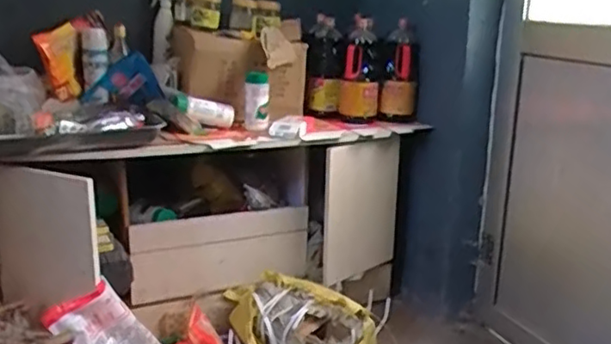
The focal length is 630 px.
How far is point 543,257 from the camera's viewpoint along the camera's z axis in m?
1.600

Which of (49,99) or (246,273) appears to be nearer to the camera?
(49,99)

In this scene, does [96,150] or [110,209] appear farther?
[110,209]

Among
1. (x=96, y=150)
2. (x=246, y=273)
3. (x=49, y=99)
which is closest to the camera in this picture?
(x=96, y=150)

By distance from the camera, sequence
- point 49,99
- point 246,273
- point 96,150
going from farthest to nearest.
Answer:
point 246,273 > point 49,99 > point 96,150

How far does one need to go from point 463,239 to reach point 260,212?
0.570 metres

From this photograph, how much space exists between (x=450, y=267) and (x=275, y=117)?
2.136 feet

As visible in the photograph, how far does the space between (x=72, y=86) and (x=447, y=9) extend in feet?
3.217

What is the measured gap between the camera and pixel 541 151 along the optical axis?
1.536 metres

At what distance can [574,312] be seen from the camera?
1.542m

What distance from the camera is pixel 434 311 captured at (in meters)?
1.870

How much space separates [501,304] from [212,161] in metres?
0.872

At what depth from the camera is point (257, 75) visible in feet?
5.102

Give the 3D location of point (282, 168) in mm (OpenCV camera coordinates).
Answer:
(-59, -10, 1633)

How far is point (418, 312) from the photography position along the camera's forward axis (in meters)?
1.926

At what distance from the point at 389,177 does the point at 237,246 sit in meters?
0.465

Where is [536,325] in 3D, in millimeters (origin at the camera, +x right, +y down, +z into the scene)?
(609, 405, 1632)

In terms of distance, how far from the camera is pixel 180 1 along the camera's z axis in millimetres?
1746

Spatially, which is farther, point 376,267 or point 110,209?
point 376,267

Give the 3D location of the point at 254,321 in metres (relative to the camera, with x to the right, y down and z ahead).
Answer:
(-0.120, 0.350, 1.478)

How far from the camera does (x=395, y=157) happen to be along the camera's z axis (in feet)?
5.763

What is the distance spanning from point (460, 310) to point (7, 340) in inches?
45.27

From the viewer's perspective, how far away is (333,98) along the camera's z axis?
175.4 cm
